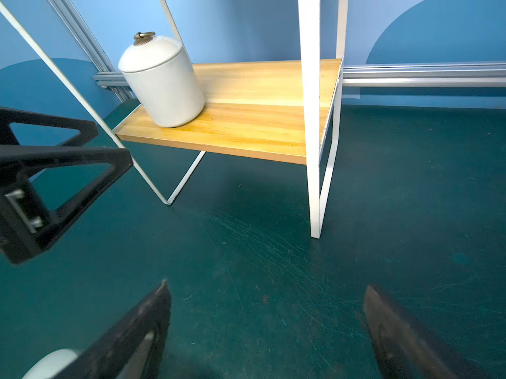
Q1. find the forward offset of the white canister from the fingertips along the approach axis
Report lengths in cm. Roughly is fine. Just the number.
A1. 20

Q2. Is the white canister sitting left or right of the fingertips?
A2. left

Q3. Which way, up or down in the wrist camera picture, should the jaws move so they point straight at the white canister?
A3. up

